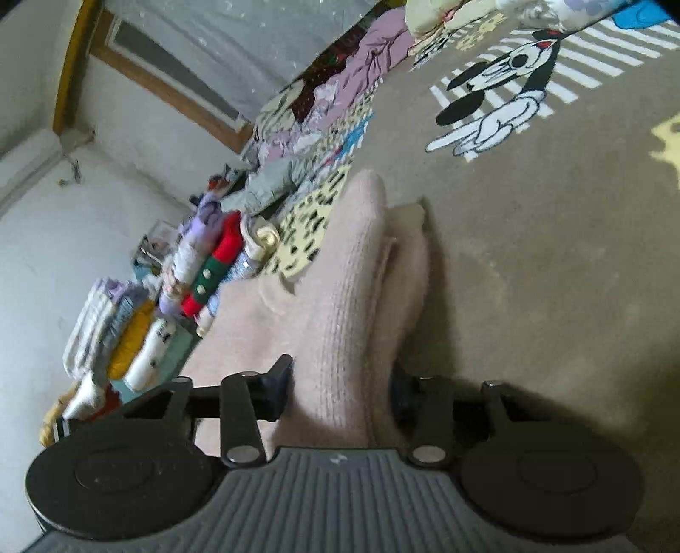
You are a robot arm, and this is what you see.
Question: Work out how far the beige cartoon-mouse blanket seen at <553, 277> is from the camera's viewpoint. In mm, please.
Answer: 109mm

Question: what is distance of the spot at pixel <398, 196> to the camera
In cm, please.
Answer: 27.1cm

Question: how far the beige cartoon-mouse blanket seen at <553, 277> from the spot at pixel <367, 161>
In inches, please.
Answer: 14.0in

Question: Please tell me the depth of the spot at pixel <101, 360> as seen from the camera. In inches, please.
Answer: 20.2in

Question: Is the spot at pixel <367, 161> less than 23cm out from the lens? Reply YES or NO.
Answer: NO

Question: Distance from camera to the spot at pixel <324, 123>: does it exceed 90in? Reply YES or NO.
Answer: NO

